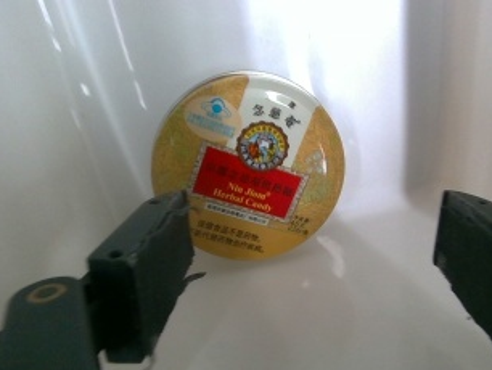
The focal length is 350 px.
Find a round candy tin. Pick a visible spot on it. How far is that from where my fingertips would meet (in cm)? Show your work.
Where the fingertips would meet: pixel (313, 213), depth ≈ 11.2 cm
Round candy tin: pixel (250, 147), depth ≈ 11.8 cm
Forward = object depth - fingertip depth = 11.8 - 11.2 = 0.6 cm
Right of the fingertips ≈ -2.1 cm
Down from the fingertips ≈ -2.2 cm
Distance = √(forward² + right² + down²) = √(0.6² + (-2.1)² + (-2.2)²) = 3.1 cm
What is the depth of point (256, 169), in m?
0.122
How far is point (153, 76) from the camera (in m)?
0.130
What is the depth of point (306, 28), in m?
0.134
